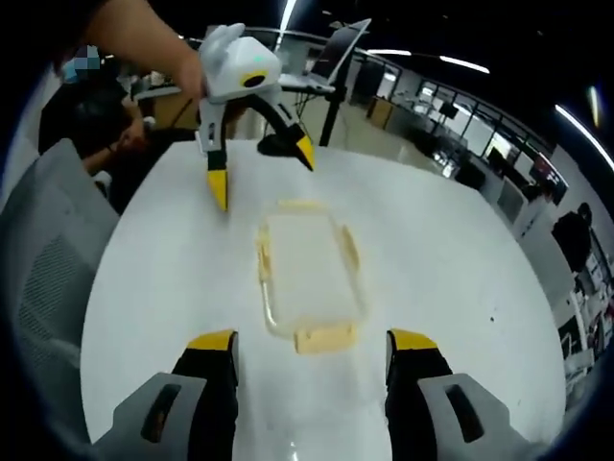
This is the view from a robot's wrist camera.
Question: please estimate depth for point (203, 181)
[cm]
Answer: 29.6

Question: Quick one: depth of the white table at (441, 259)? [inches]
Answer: 11.8

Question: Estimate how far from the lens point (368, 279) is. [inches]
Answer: 9.4

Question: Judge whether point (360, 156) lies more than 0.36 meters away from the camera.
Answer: yes

